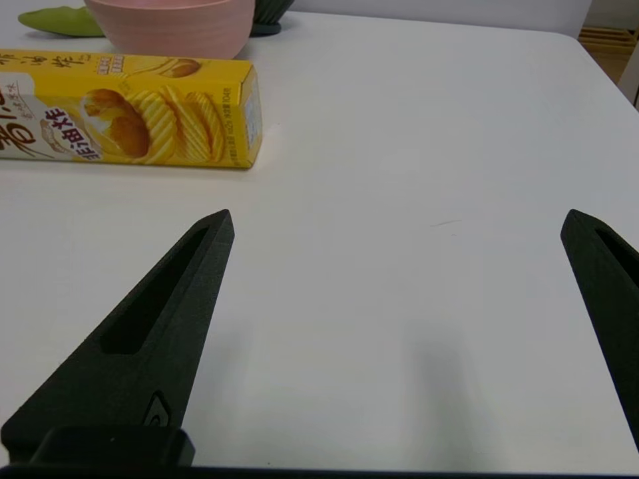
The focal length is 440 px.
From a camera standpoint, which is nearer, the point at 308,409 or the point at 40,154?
the point at 308,409

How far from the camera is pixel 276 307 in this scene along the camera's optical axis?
224mm

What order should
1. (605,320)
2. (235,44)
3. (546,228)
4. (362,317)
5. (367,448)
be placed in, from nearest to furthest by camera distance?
(605,320) → (367,448) → (362,317) → (546,228) → (235,44)

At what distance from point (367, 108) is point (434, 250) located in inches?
6.72

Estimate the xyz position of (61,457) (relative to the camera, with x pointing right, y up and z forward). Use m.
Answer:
(-0.038, -0.032, 0.060)

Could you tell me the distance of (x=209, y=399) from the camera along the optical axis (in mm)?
187

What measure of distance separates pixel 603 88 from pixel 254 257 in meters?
0.42

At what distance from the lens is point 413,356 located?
206mm

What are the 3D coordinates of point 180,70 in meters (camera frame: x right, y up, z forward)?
(-0.092, 0.112, 0.282)

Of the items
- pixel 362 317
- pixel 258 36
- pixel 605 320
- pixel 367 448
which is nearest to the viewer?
pixel 605 320

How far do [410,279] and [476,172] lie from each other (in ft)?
0.40

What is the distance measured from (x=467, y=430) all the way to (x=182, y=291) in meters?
0.15

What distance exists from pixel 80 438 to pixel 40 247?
0.23 metres

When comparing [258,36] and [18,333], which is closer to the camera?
[18,333]

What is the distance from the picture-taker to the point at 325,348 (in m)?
0.21

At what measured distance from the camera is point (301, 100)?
379 millimetres

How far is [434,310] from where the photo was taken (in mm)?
225

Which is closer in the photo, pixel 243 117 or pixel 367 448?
pixel 367 448

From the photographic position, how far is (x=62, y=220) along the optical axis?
0.26 meters

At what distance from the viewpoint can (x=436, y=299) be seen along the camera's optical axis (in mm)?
231

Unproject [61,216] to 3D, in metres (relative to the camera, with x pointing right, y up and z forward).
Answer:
(-0.164, 0.015, 0.266)

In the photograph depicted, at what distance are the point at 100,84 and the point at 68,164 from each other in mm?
72

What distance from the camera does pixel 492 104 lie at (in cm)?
39.3
